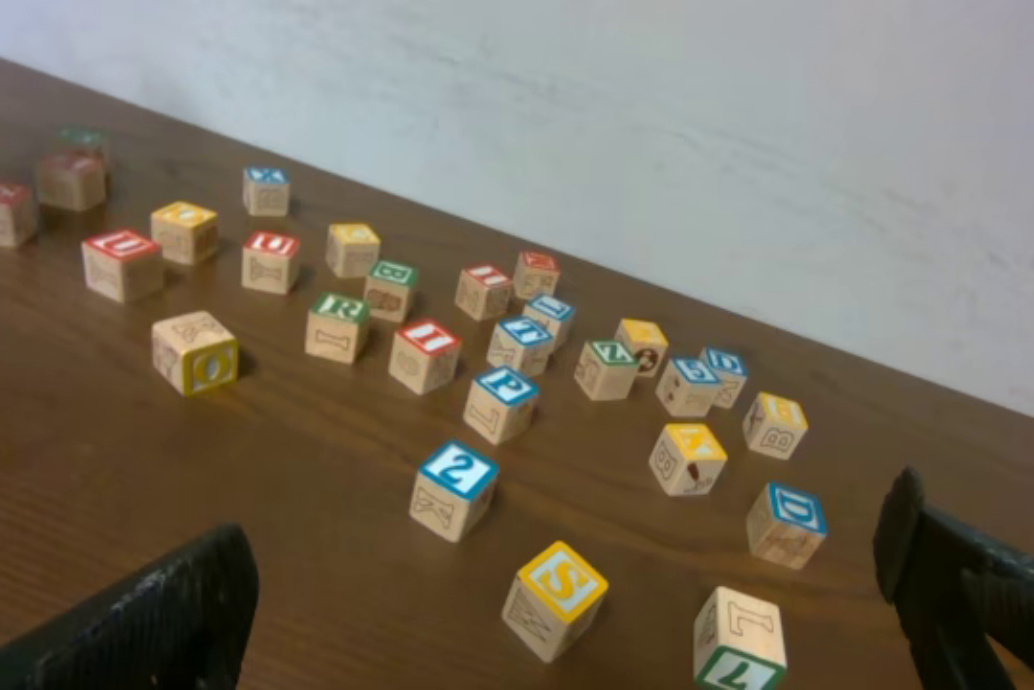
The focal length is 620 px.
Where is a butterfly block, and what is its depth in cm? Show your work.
Location: (504, 395)
Endpoints: (484, 436), (516, 372)
Size in pixels = √((516 − 484)² + (436 − 372)²) = 72 px
Physical size ≈ 4.1 cm
Depth = focal length × physical size ÷ size in pixels = 620 × 4.1 ÷ 72 = 35.3 cm
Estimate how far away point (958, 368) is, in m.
0.601
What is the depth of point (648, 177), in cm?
57.1
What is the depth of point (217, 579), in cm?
8.1
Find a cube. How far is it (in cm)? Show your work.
Location: (192, 342)
Endpoints: (153, 364), (237, 341)
Size in pixels = √((237 − 153)² + (364 − 341)²) = 87 px
Physical size ≈ 4.4 cm
Depth = focal length × physical size ÷ size in pixels = 620 × 4.4 ÷ 87 = 31.4 cm
